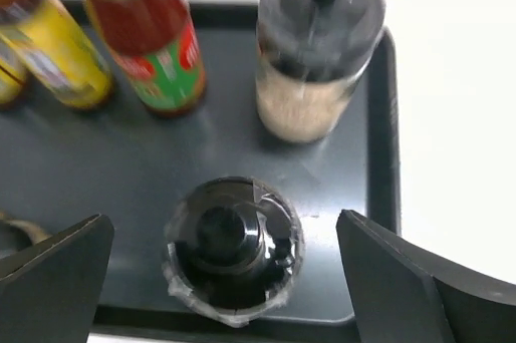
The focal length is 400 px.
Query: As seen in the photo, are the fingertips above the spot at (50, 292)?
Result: yes
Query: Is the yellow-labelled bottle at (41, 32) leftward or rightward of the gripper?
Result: left
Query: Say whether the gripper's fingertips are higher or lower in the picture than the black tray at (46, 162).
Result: lower
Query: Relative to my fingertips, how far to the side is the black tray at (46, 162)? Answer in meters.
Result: 0.14 left
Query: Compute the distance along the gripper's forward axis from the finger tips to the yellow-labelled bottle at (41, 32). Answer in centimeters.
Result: 11
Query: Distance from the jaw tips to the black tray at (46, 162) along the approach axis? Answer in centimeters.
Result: 11
